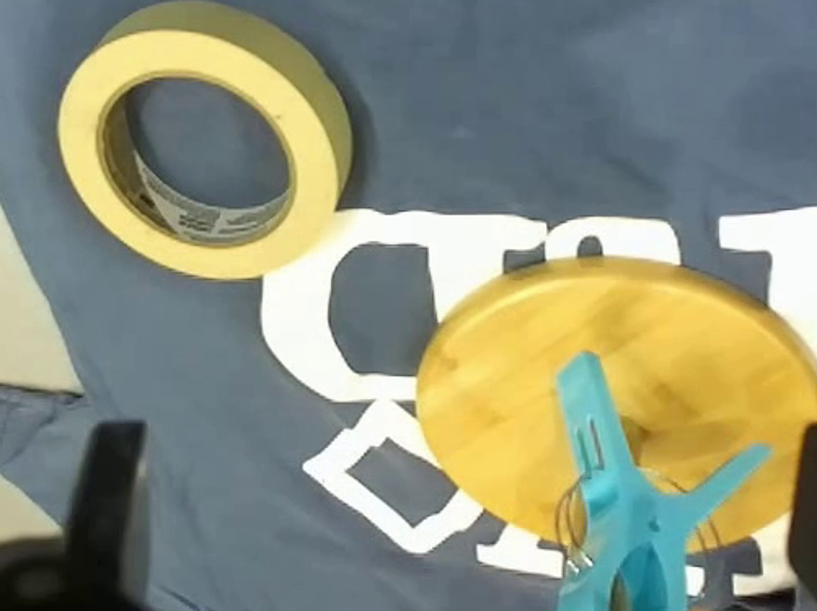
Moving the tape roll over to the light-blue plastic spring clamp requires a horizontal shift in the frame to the right.
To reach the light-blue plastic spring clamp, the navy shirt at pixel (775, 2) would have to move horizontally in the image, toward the left.
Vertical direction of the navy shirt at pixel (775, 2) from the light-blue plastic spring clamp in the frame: up
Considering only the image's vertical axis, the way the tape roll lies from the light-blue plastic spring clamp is up.
